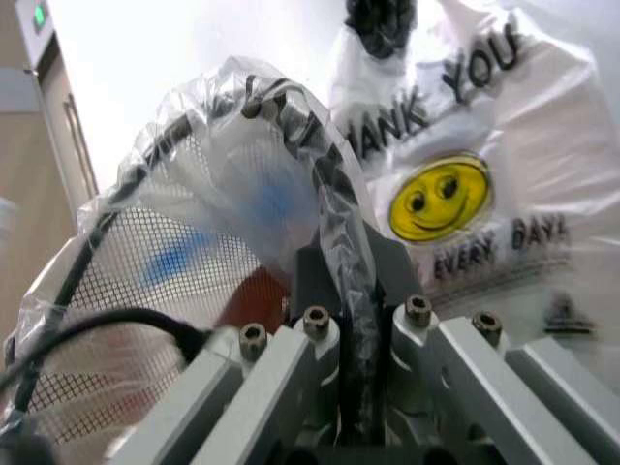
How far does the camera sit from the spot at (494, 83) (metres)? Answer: 0.305
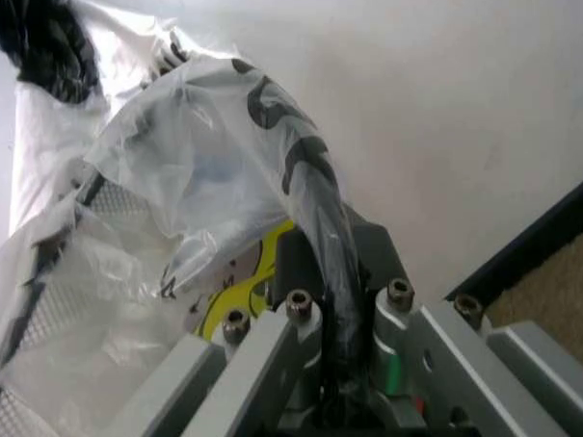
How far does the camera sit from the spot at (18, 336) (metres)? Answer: 0.162
